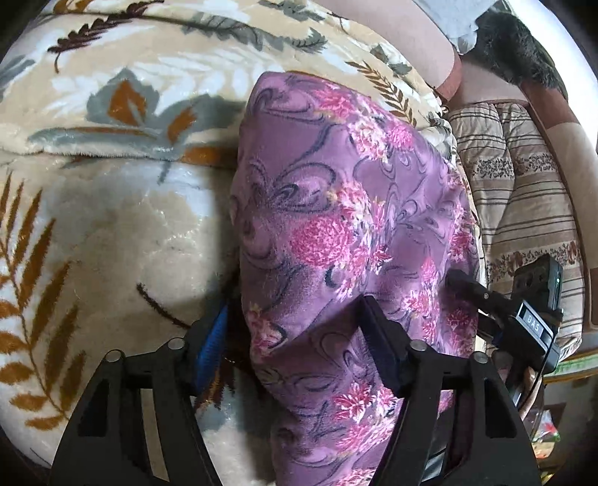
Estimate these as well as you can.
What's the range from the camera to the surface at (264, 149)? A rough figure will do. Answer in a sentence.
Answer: The range from the camera to the surface at (264, 149) is 9 centimeters.
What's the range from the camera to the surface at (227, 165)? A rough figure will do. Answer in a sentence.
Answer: The range from the camera to the surface at (227, 165) is 13 centimeters.
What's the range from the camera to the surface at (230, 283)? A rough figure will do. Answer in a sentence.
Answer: The range from the camera to the surface at (230, 283) is 12 centimeters.
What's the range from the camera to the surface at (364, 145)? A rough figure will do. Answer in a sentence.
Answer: The range from the camera to the surface at (364, 145) is 10 centimeters.
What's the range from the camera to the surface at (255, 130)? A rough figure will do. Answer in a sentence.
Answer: The range from the camera to the surface at (255, 130) is 10 centimeters.
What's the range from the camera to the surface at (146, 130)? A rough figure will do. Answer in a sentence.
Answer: The range from the camera to the surface at (146, 130) is 10 centimeters.
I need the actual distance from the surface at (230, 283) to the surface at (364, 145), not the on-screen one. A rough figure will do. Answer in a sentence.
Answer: The direct distance between the surface at (230, 283) and the surface at (364, 145) works out to 10 centimeters.
